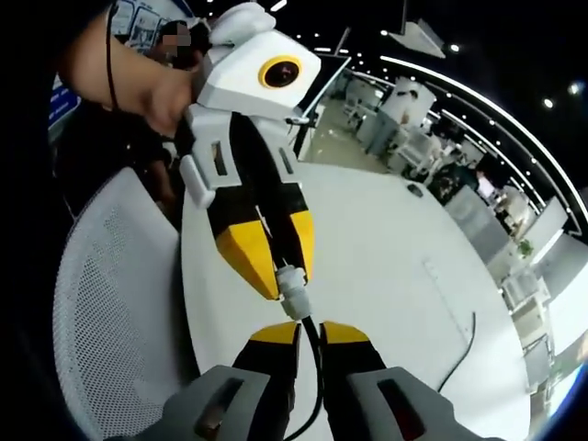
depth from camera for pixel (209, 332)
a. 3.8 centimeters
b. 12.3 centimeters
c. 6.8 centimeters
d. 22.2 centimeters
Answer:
d. 22.2 centimeters
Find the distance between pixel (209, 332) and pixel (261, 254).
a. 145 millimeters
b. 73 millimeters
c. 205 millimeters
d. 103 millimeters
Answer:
c. 205 millimeters
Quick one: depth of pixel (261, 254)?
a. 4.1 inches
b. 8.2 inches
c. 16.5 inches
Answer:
a. 4.1 inches
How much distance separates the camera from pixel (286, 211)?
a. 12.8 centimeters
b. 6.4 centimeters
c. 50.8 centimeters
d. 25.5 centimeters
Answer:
a. 12.8 centimeters
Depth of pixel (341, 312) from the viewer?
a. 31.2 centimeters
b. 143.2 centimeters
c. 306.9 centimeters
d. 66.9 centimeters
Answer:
a. 31.2 centimeters
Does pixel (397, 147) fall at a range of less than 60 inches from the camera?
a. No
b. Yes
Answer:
a. No
